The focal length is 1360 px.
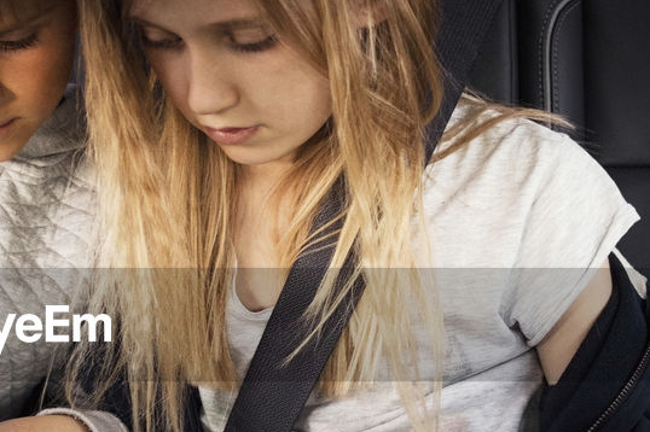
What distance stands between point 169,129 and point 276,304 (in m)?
0.14

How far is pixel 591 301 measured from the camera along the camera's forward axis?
36.7 inches

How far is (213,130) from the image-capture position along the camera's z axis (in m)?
0.88

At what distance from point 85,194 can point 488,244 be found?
0.98ft

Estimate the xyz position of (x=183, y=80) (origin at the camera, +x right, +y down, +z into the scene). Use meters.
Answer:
(-0.09, -0.09, 0.86)

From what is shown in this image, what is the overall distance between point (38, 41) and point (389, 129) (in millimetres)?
238

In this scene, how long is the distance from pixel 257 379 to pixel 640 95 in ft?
1.80

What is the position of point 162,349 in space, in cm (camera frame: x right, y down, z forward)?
(-12, 10, 97)

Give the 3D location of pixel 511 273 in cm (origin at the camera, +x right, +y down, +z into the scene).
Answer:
(12, 4, 93)

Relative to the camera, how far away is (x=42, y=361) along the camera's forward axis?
39.6 inches

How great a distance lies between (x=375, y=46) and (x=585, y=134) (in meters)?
0.45

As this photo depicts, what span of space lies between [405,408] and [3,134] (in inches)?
13.0

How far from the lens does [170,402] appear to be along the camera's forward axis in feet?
3.16

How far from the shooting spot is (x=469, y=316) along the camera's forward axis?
94cm

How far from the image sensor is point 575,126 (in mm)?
1246

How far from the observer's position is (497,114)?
985 millimetres

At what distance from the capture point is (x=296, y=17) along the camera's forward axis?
83 cm

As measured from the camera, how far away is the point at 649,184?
1307 millimetres
